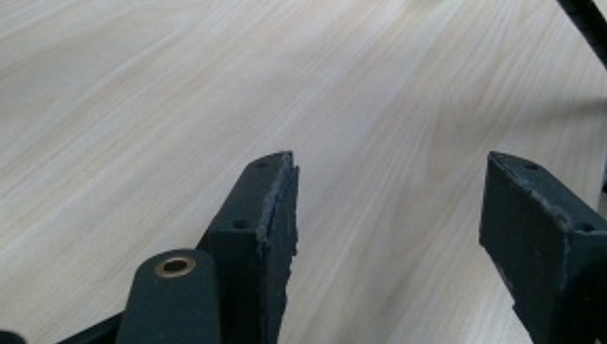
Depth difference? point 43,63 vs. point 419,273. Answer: 64 millimetres.
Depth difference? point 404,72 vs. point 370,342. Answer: 87 millimetres.
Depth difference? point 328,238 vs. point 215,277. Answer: 107 millimetres.
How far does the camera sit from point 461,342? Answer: 152 millimetres.
